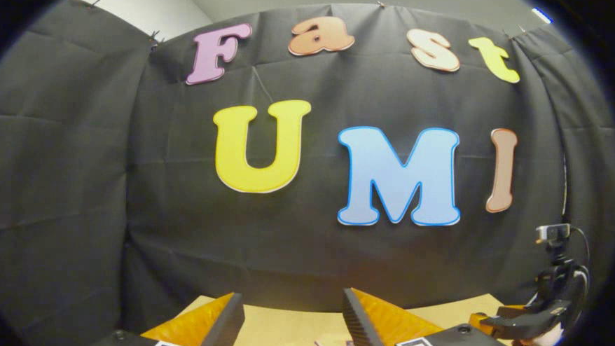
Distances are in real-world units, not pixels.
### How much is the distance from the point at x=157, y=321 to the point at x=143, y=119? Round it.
1.12 meters.

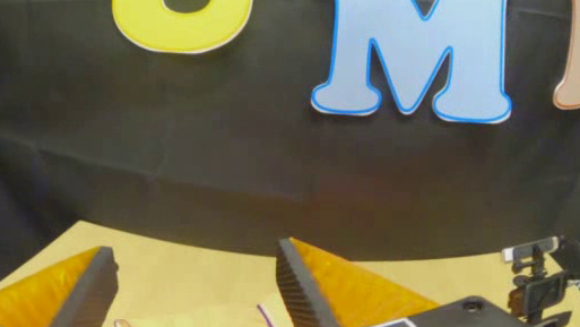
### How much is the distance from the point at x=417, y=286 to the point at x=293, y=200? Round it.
0.33 meters.

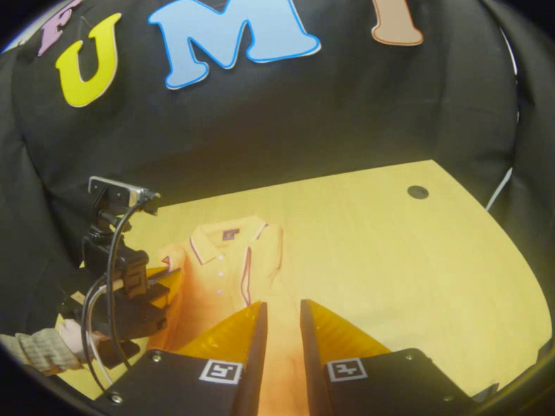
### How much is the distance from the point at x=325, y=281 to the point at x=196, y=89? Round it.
0.53 meters.

